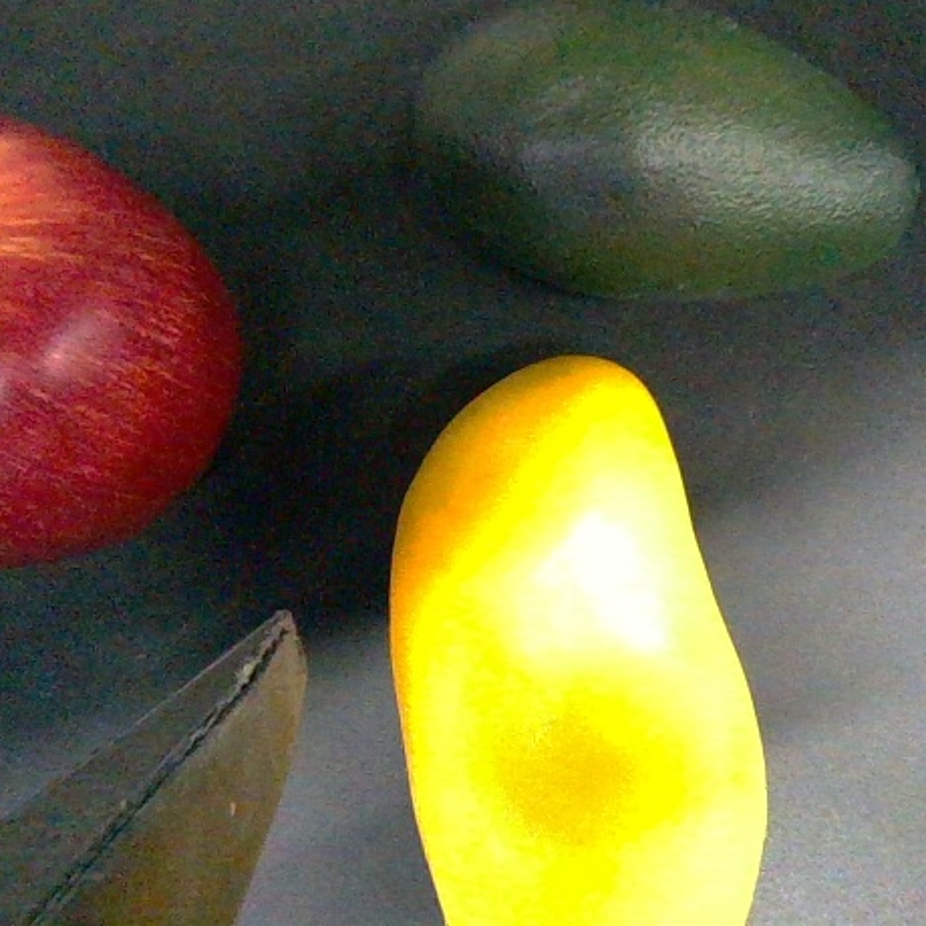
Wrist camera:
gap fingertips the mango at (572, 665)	0.024m
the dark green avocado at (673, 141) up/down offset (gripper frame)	up 0.047m
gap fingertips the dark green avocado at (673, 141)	0.084m
